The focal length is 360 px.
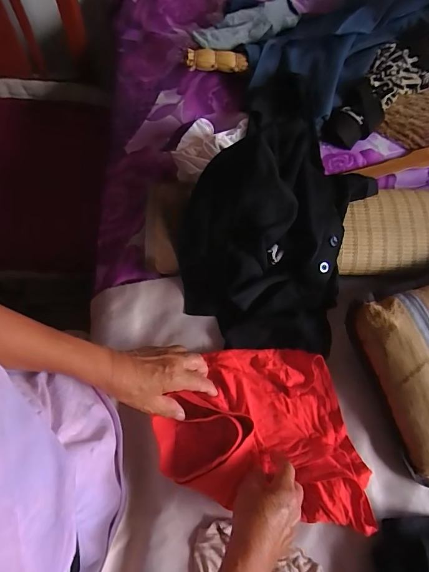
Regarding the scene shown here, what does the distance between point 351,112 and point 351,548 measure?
0.612 metres

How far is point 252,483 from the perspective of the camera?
38.7 centimetres

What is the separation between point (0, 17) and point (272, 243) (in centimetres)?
76.4

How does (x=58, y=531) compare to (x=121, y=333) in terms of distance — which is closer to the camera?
(x=58, y=531)

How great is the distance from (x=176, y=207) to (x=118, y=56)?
44.0 cm

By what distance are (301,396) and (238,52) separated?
1.867ft

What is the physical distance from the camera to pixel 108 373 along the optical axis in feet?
1.222

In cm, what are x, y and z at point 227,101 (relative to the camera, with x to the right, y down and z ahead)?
(2.2, -32.0, 61.8)

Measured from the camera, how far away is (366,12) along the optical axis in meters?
0.637

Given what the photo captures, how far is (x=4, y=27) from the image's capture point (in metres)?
0.743

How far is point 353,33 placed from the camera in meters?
0.616

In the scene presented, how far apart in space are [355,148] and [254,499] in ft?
1.832

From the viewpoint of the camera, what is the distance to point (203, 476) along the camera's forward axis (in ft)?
1.341

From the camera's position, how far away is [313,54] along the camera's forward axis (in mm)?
597

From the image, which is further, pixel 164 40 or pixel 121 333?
pixel 164 40

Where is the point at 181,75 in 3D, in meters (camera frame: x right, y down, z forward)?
(-0.059, -0.378, 0.638)

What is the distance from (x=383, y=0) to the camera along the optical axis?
64.4 cm

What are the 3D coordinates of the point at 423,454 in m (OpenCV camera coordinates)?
(0.254, 0.205, 0.433)

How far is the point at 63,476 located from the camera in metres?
0.273

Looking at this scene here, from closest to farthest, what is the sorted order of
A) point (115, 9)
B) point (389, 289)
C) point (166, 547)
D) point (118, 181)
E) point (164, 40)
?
1. point (166, 547)
2. point (389, 289)
3. point (118, 181)
4. point (164, 40)
5. point (115, 9)

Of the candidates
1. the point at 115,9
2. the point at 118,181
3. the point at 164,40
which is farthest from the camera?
the point at 115,9

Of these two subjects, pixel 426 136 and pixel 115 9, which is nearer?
pixel 426 136
